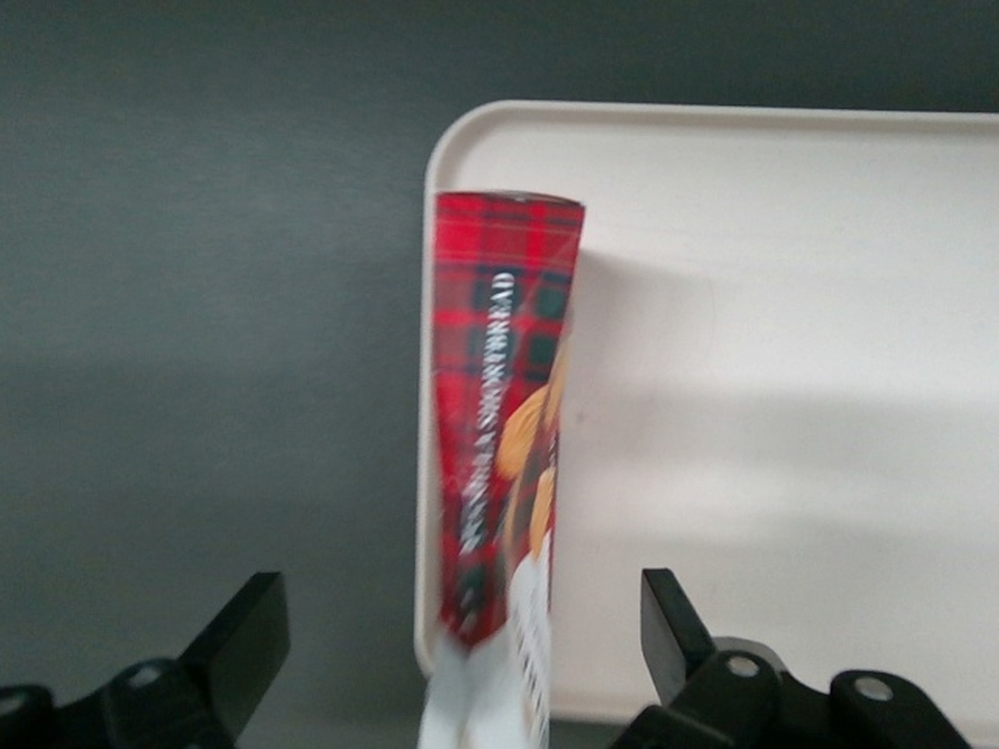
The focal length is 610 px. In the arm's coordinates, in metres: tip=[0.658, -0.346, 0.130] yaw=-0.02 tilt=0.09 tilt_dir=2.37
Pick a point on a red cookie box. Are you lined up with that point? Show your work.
Red cookie box: pixel (503, 470)
Where the gripper would land: (459, 576)
Error right in the picture ≈ 0.012 m
Error up in the picture ≈ 0.028 m
Picture right, in the arm's axes = (cos(yaw), sin(yaw)) = (cos(-0.02), sin(-0.02)) = (1.000, -0.020)
Picture up, in the arm's axes = (-sin(yaw), cos(yaw)) = (0.020, 1.000)
Move = error right * picture right + error up * picture up = 0.012 * (1.000, -0.020) + 0.028 * (0.020, 1.000) = (0.013, 0.028) m
Goal = tip + move = (0.658, -0.346) + (0.013, 0.028) = (0.671, -0.318) m
Length of the move = sqrt(0.013^2 + 0.028^2) = 0.031 m
Lined up (within 0.02 m)? 0.031 >= 0.02, so no
